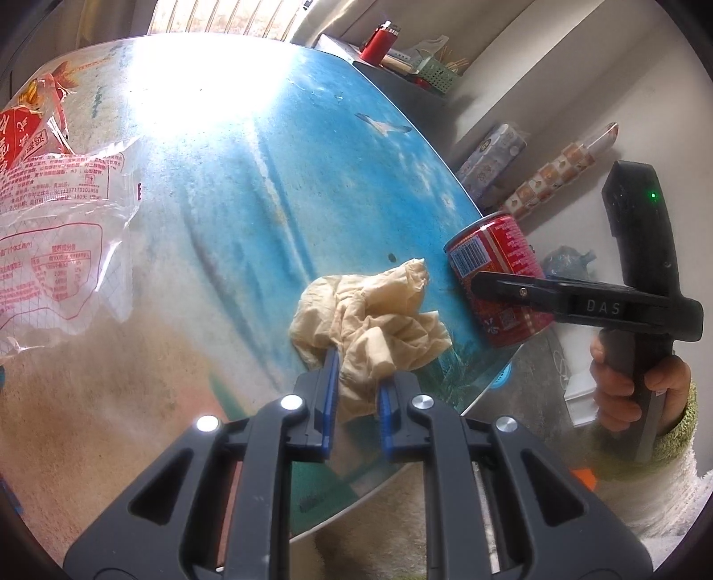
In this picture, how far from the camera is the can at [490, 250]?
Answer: 17.5 centimetres.
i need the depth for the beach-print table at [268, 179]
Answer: 17.3 centimetres.
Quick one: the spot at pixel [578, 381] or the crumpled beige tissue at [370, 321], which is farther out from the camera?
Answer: The spot at pixel [578, 381].
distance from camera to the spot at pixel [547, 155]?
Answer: 126.5 centimetres.
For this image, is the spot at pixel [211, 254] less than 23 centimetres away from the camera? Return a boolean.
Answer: True
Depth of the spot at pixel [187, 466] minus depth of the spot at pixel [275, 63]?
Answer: -20.3 centimetres.
